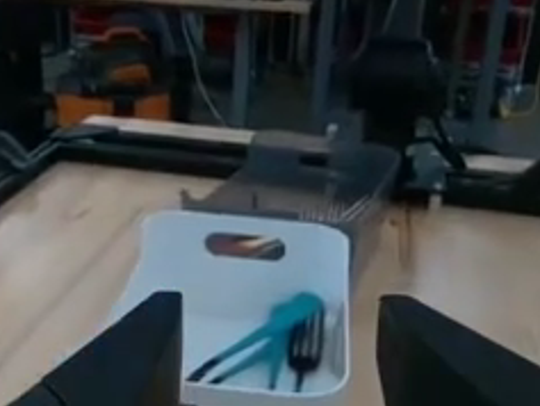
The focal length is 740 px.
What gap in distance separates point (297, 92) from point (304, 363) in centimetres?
338.4

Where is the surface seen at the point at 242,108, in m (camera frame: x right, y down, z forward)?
(-0.119, -0.394, 3.087)

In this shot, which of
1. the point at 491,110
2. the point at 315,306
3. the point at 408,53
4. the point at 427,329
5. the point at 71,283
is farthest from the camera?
the point at 491,110

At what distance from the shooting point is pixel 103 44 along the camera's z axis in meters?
3.172

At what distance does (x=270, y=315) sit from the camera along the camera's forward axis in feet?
1.727

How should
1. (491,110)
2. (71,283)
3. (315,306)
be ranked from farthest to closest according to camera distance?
(491,110), (71,283), (315,306)

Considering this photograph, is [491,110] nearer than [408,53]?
No

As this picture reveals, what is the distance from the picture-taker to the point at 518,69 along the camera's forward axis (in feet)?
12.760

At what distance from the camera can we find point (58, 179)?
781 millimetres

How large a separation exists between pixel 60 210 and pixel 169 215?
0.760ft

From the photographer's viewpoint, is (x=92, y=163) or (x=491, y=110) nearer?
(x=92, y=163)

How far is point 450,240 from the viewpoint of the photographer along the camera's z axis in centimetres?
69.9

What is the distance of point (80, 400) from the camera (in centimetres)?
7.0

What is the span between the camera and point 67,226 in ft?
2.206

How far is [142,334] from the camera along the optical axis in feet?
0.290

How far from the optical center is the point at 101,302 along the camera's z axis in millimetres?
553

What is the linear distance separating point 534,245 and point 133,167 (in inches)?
16.82

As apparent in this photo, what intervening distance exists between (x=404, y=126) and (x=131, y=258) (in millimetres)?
322

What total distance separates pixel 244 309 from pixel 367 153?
266mm

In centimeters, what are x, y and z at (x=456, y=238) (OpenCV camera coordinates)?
(17.5, 3.3, 70.7)

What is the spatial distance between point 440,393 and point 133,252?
56.5 cm

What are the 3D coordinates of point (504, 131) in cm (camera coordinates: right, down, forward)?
(107.0, -32.8, 345.0)

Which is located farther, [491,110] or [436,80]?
[491,110]
